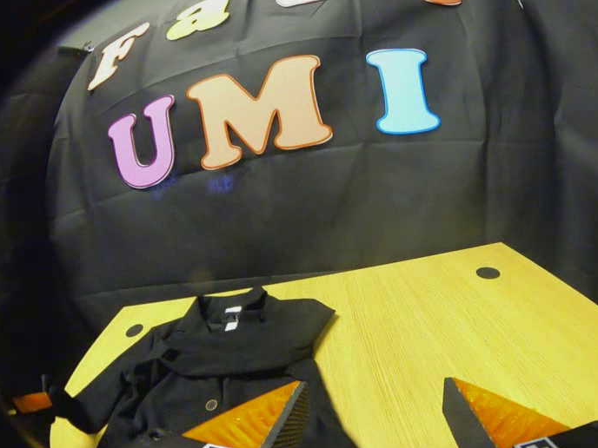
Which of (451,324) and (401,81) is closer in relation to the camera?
(451,324)

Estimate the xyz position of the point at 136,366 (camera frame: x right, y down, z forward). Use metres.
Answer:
(-0.299, 0.243, 0.374)

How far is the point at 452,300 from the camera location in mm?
431

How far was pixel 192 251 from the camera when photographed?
82.8 centimetres

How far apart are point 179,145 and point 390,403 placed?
839mm

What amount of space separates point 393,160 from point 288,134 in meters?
0.276

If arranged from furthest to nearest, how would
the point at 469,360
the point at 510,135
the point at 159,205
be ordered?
1. the point at 159,205
2. the point at 510,135
3. the point at 469,360

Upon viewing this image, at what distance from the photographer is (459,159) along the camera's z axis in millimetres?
652

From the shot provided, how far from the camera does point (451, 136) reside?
643 millimetres

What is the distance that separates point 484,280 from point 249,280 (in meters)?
0.634

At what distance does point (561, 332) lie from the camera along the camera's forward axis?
268 mm

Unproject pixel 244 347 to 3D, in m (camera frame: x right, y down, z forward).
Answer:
(-0.097, 0.217, 0.417)

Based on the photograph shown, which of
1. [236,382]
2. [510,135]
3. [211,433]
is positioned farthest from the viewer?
[510,135]

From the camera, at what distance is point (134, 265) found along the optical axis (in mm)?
858

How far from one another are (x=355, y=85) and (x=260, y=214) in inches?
18.06

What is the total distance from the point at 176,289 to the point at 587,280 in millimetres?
1333

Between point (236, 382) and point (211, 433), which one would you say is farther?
point (236, 382)

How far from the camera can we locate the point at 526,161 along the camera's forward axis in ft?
2.038

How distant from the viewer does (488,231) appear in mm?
684

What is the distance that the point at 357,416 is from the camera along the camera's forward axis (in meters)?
0.243

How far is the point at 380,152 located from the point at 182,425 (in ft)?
2.438

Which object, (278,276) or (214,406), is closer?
(214,406)

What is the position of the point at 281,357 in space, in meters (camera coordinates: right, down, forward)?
(-0.033, 0.213, 0.372)
